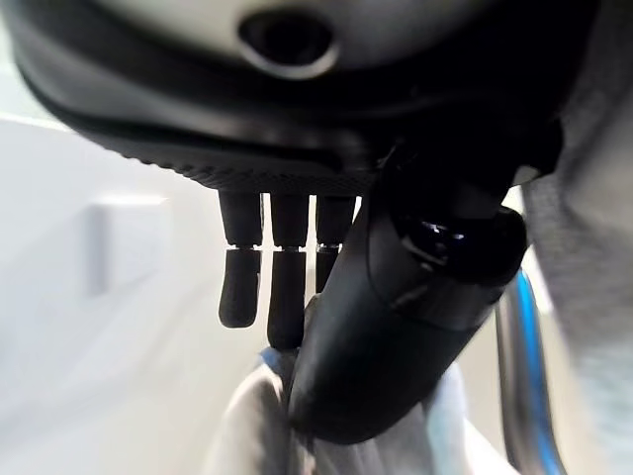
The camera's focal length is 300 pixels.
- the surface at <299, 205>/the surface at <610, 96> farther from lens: the surface at <299, 205>
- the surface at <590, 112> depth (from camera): 72 mm
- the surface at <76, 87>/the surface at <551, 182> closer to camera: the surface at <76, 87>
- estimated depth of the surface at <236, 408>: 114 mm
